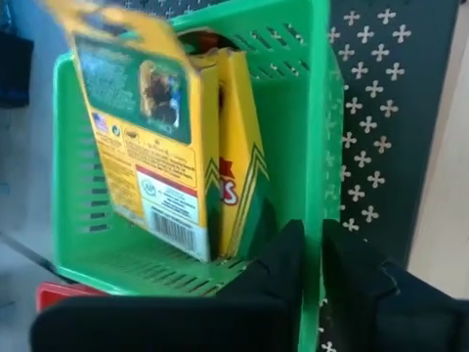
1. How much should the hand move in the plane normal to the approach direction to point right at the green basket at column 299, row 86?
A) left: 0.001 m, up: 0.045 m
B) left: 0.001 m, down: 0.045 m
A) left: 0.001 m, up: 0.045 m
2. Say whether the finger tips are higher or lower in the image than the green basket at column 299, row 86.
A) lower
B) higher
A) lower
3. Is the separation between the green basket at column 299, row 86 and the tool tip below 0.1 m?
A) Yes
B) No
A) Yes
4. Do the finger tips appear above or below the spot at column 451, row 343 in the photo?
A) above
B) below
A) above
